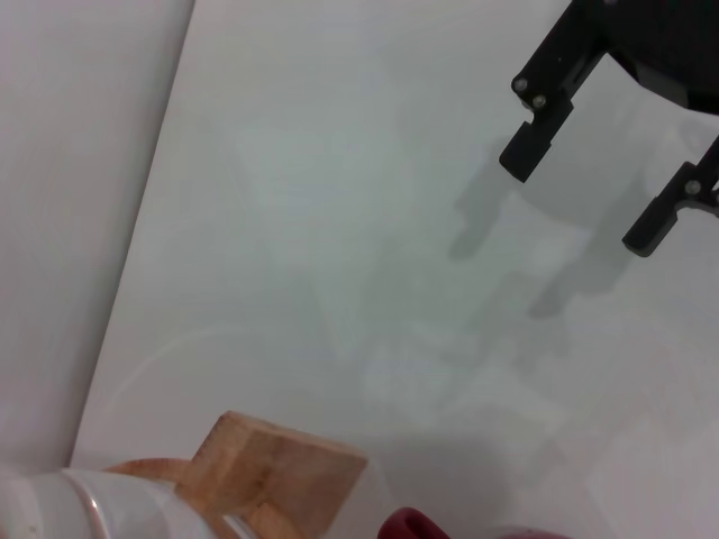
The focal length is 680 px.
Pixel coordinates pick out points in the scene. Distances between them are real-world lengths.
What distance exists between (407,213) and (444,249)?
30mm

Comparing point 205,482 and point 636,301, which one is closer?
point 205,482

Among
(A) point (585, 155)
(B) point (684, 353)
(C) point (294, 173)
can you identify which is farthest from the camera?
(C) point (294, 173)

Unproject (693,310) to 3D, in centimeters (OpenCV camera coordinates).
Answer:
(15.5, 1.7, 31.4)

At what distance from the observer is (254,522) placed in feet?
0.68

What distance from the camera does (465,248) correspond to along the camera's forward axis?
356 millimetres

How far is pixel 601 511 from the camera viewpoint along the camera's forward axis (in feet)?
0.99

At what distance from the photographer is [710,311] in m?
0.31

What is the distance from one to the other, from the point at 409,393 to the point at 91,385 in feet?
0.62

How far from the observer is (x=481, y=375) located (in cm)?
33.4

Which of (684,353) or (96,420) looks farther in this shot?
(96,420)

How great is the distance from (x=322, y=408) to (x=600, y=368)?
137mm

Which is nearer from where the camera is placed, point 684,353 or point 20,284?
point 684,353

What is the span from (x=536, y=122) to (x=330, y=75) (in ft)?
0.65

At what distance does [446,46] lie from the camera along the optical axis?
1.297 ft

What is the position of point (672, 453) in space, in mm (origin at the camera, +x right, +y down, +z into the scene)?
(139, 78, 300)

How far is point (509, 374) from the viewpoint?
1.083ft

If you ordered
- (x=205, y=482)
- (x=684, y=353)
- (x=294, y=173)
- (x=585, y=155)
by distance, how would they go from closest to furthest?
(x=205, y=482) < (x=684, y=353) < (x=585, y=155) < (x=294, y=173)

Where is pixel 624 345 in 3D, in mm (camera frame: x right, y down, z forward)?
(126, 33, 319)

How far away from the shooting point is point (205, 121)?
432 millimetres

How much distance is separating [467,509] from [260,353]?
0.14 meters

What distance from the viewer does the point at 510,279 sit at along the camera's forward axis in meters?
0.34

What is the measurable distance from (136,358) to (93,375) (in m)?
0.03
